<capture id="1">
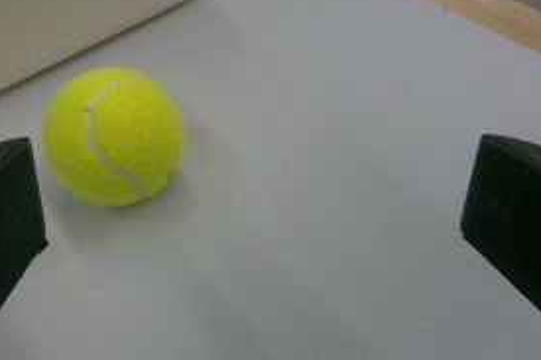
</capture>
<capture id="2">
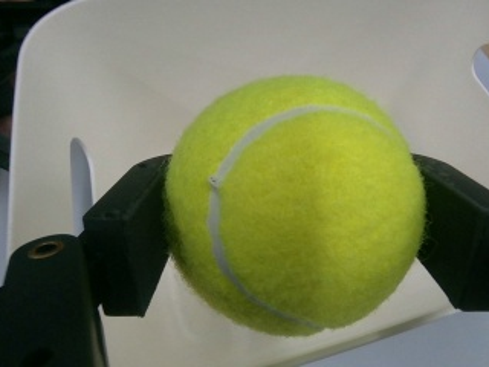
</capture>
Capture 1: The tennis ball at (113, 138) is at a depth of 181mm.
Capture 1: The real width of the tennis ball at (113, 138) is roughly 63mm.
